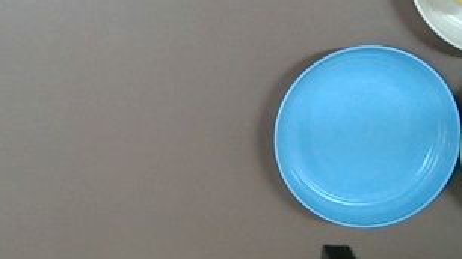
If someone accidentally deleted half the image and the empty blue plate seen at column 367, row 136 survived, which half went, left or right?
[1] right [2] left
[2] left

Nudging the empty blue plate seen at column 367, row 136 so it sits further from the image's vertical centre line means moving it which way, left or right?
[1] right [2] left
[1] right

